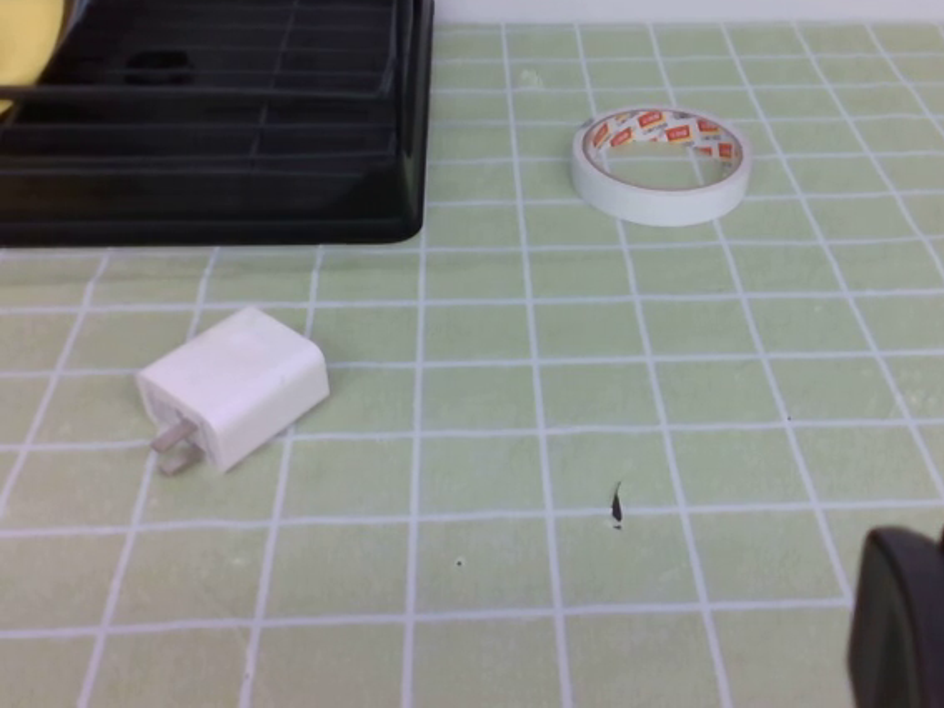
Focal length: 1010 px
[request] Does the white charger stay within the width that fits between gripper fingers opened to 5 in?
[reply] Yes
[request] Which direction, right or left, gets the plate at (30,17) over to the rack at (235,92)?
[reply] Right
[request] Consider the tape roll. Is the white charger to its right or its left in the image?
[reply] Left
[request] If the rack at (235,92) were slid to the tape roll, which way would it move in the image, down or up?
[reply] Down
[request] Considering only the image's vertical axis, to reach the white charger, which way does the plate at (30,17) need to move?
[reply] Down
